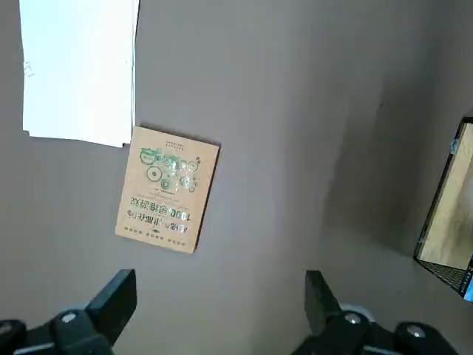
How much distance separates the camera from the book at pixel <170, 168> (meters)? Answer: 0.570m
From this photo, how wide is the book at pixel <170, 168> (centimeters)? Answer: 17.1cm
